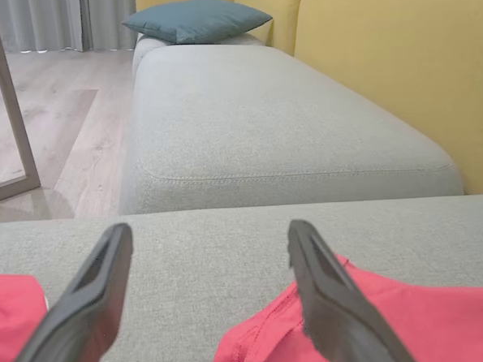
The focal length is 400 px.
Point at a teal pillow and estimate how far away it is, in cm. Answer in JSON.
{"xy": [198, 21], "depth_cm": 157.3}
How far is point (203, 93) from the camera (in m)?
0.864
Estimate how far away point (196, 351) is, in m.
0.258
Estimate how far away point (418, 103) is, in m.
0.814
